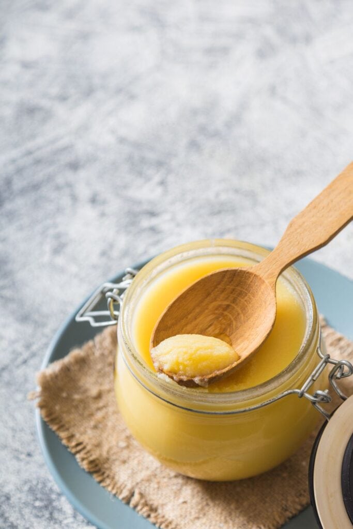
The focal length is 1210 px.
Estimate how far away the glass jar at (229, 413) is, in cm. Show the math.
Edges: (217, 239), (217, 480)
Real span: about 10.5 cm
Span in pixels = 480 - 239 = 241 px
Distance from the camera = focal length * real span / span in pixels = 1210 * 10.5 / 241 = 52.7 cm
